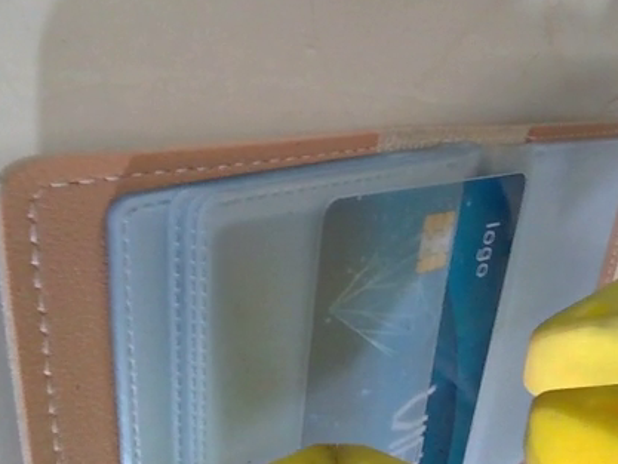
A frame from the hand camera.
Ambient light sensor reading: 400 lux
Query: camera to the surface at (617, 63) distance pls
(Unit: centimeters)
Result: 14.5 centimeters
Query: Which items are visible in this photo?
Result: Card holder, bank card, gripper fingers, pale surface
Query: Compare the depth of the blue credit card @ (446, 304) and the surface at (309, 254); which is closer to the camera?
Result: the surface at (309, 254)
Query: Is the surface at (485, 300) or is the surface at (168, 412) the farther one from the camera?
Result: the surface at (485, 300)
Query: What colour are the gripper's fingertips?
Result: Yellow
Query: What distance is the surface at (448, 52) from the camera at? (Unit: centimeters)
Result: 10.7 centimeters
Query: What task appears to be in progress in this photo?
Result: Inserting or removing a wallet card
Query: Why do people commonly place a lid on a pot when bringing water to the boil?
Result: A lid retains heat, so the water boils sooner.
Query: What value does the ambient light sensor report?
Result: The ambient light sensor reports 400 lux.
